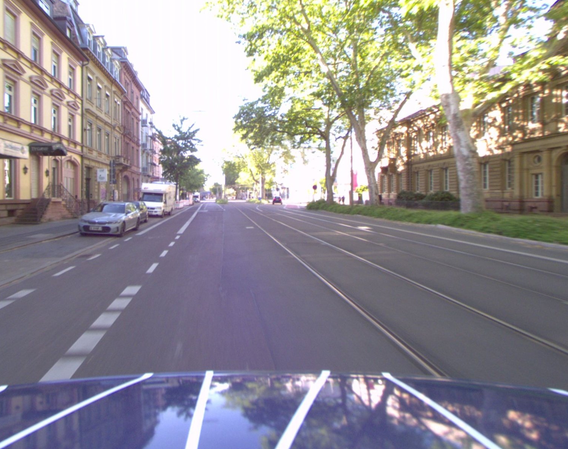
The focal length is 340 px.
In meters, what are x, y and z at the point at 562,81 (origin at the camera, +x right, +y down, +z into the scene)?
(16.56, -9.02, 25.05)

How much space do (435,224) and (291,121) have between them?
2249 centimetres

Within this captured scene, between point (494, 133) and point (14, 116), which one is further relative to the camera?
point (494, 133)

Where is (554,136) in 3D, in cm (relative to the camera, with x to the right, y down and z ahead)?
(1625, -567, 2552)

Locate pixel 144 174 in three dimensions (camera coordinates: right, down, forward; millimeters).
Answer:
(-19965, -7026, 45026)

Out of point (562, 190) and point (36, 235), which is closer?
point (36, 235)

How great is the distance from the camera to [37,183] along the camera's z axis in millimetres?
17510

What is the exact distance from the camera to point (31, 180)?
54.6 ft

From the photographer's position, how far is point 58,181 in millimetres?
19968

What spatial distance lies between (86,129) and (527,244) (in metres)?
26.8

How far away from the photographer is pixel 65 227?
50.2 ft

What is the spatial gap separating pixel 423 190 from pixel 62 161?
3604 centimetres

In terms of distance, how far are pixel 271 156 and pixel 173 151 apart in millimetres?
33904

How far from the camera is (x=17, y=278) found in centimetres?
653

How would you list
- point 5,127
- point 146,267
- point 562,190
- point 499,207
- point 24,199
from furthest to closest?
1. point 499,207
2. point 562,190
3. point 24,199
4. point 5,127
5. point 146,267

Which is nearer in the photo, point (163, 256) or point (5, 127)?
point (163, 256)

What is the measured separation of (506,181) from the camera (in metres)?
31.0

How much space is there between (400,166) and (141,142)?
32.9 meters

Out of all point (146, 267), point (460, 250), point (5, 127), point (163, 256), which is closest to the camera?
point (146, 267)

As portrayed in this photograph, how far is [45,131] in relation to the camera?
1759 centimetres

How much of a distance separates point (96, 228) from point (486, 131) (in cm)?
3238

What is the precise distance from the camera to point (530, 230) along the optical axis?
550 inches

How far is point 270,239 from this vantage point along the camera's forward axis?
13339mm
